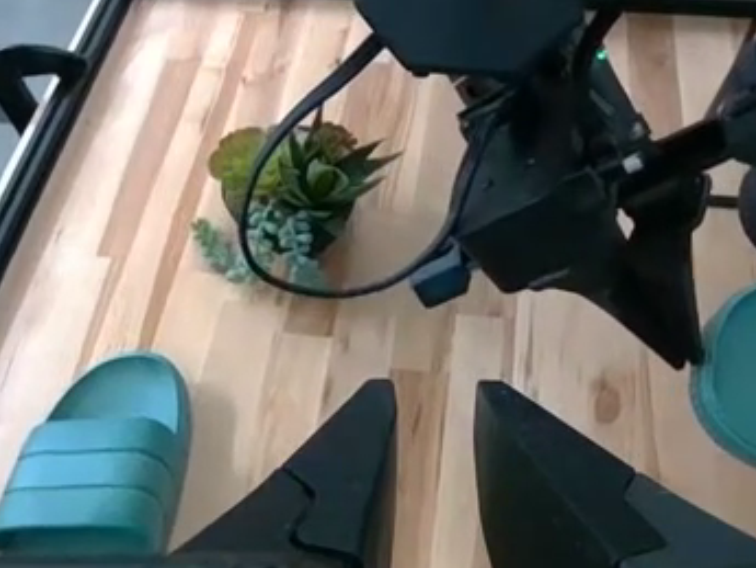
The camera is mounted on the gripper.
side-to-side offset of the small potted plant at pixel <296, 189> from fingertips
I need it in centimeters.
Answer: 7.1 to the left
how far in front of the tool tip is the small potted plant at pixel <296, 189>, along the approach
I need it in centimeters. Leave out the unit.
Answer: 40.0
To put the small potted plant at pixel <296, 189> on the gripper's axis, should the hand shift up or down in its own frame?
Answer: down
